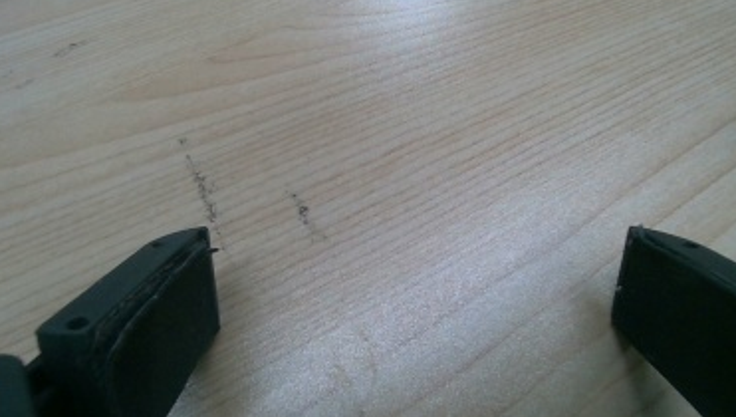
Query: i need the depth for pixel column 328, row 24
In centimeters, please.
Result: About 14.4 centimetres.
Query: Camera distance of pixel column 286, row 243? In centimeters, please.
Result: About 10.6 centimetres.
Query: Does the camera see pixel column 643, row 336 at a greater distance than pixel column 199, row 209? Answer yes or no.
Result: No.
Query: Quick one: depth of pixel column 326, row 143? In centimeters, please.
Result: About 12.1 centimetres.
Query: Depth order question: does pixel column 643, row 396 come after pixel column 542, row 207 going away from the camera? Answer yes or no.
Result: No.
